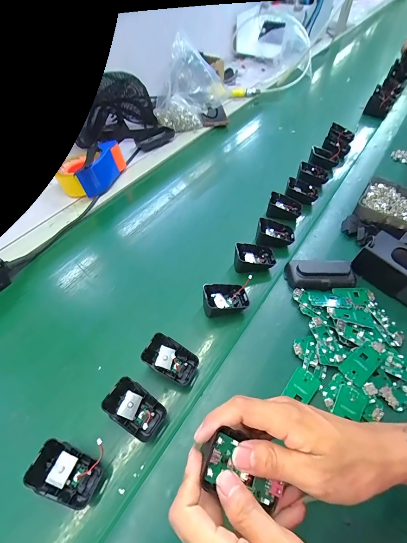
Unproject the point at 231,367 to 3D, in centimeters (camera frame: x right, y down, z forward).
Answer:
(3.7, 13.0, 37.8)

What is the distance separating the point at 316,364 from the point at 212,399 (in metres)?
0.146

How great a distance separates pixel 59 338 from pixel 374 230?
0.613m

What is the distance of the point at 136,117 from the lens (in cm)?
82.0

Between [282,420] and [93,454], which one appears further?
[93,454]

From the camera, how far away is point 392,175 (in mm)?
694

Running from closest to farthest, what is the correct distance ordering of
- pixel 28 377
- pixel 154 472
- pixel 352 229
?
pixel 154 472, pixel 28 377, pixel 352 229

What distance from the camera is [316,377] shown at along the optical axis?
1.178 ft

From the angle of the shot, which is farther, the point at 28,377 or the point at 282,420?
the point at 28,377

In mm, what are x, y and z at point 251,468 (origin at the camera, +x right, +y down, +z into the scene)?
(36, 146, 207)

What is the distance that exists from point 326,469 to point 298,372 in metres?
0.170

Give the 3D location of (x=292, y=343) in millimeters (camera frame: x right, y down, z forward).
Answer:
(125, 101, 391)

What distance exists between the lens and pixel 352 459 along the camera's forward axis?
0.198 metres

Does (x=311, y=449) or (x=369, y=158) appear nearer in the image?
(x=311, y=449)

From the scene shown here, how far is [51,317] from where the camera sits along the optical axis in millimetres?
516

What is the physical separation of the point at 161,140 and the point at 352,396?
711 millimetres

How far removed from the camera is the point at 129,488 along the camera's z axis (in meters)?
0.304

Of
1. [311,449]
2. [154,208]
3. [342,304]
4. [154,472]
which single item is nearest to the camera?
[311,449]

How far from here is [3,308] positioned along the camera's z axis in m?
0.475

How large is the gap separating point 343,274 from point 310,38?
0.994 metres

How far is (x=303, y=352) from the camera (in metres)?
0.380

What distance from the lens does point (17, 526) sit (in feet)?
1.298

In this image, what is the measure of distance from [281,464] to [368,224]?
462mm
